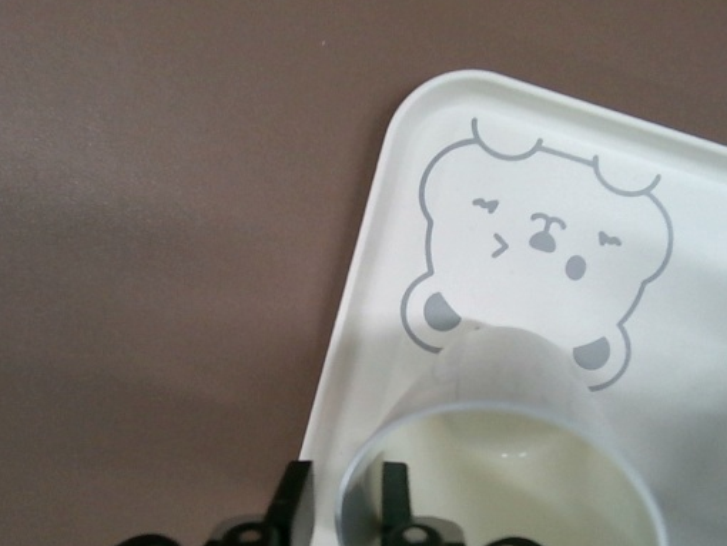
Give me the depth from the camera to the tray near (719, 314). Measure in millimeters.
It's about 213 millimeters away.

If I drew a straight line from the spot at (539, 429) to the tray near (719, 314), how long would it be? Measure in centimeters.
I'd say 9.1 centimeters.

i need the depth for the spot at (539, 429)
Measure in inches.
Roughly 7.5 inches from the viewpoint.

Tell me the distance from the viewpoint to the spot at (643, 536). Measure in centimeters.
The camera is 13.1 centimeters from the spot at (643, 536).

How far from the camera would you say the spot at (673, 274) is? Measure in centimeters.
Approximately 21.3 centimeters.

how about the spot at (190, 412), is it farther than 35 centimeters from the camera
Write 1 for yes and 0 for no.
0

